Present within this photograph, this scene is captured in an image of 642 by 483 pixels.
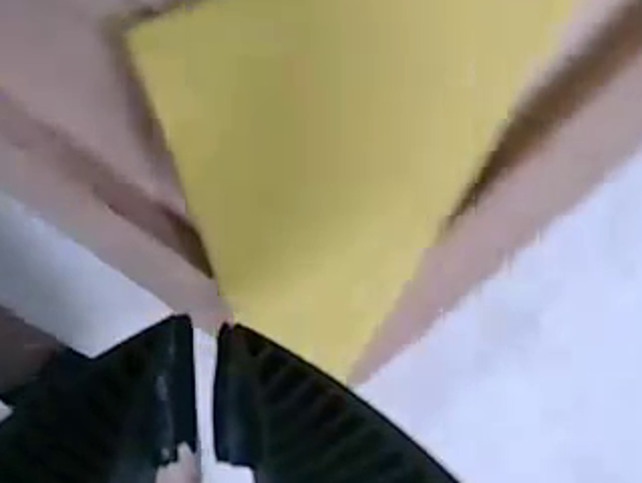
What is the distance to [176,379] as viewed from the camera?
0.395 feet

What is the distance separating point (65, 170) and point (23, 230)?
0.017 m

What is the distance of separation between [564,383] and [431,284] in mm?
31

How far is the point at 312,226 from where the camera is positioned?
137mm

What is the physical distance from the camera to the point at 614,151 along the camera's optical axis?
0.126m

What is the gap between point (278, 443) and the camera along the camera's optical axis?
0.102 meters

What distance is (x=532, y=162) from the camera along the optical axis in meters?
0.128

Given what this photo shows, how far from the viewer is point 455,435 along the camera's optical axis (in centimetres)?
16.3

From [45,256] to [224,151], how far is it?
0.042 m

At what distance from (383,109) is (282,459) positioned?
0.171 feet

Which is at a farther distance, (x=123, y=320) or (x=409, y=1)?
(x=123, y=320)

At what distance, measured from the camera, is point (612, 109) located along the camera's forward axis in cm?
12.3

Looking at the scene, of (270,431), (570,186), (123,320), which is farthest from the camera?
(123,320)

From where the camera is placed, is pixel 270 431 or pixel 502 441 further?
pixel 502 441

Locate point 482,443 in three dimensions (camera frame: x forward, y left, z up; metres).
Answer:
(0.164, -0.028, -0.035)

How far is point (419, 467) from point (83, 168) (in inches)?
2.84

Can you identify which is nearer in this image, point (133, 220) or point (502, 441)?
point (133, 220)

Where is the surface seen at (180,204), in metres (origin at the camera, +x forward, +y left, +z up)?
(0.144, 0.023, 0.006)

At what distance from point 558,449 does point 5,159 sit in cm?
10.5

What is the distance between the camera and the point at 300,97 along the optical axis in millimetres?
127

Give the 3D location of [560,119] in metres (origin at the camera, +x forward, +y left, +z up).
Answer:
(0.125, -0.032, 0.016)

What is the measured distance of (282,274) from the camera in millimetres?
142

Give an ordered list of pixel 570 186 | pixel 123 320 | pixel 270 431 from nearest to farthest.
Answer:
pixel 270 431
pixel 570 186
pixel 123 320
